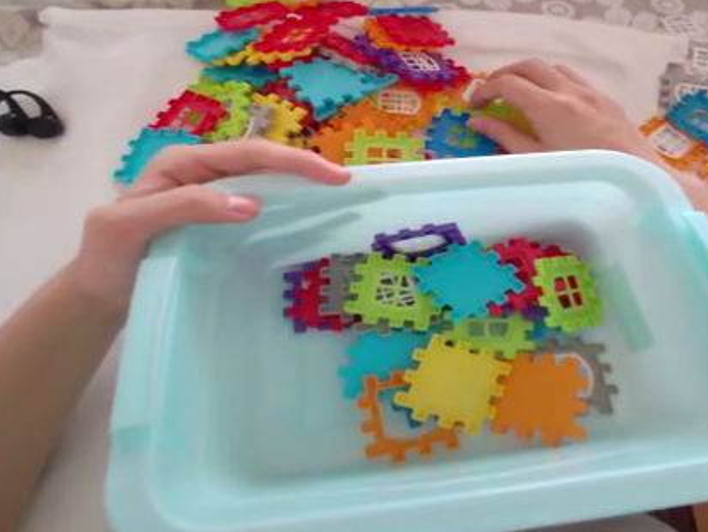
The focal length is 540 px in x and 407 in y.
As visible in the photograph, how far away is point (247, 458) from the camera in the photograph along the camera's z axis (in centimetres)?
30.3

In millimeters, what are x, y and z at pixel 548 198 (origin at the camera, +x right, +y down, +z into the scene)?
(110, -49, 294)

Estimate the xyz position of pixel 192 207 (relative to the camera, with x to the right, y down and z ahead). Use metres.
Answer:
(-0.065, -0.034, 0.235)

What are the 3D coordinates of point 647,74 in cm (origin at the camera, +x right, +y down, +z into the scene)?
(23.6, -19.9, 37.6)

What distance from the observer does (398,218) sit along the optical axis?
0.299 metres

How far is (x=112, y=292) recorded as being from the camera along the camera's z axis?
0.263m

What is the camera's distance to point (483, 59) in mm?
387

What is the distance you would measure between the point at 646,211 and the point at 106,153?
341 mm

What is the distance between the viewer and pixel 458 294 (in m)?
0.314

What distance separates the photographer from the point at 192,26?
387 mm

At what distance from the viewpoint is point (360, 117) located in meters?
0.353

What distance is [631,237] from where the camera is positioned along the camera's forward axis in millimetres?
271

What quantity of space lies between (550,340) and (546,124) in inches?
6.69

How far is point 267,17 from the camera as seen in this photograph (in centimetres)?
36.6
